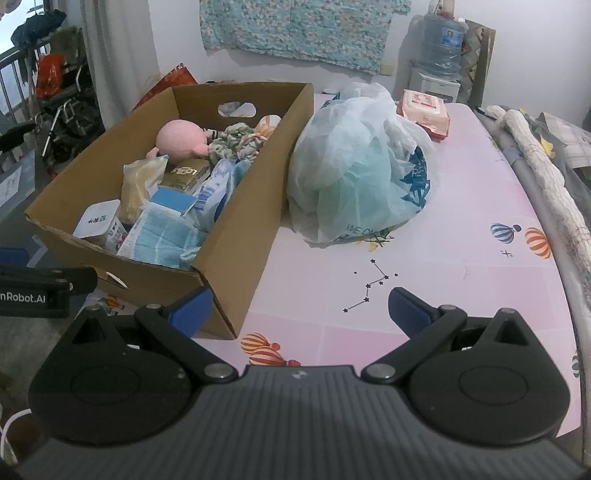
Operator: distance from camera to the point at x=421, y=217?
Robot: 13.1 inches
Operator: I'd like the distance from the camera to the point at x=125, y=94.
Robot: 49.9 inches
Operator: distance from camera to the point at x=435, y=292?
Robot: 10.2 inches
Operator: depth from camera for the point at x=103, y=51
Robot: 43.6 inches
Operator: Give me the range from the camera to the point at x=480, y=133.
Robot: 19.7 inches
